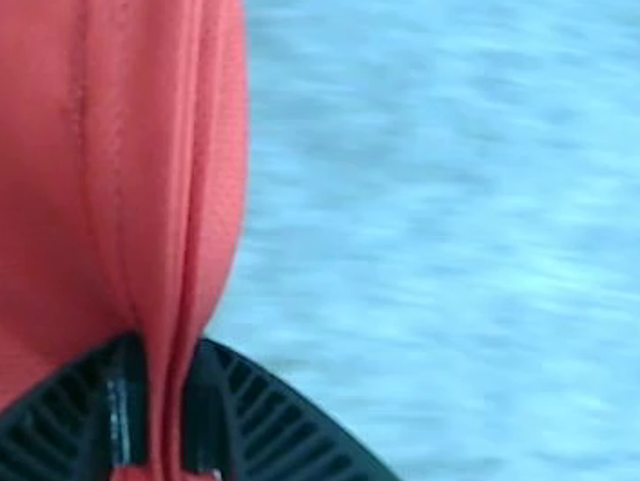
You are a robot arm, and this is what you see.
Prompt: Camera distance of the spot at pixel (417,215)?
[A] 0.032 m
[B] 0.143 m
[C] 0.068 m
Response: B

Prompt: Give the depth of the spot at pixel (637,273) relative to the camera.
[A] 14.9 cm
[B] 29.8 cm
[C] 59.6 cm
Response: A

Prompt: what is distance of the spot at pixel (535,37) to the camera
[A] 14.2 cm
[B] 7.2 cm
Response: A

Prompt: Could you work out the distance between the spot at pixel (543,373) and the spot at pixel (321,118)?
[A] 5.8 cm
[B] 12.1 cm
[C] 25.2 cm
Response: A

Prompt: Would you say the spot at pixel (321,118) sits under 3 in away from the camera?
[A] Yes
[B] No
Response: B

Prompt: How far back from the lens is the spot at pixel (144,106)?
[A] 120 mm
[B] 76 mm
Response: A

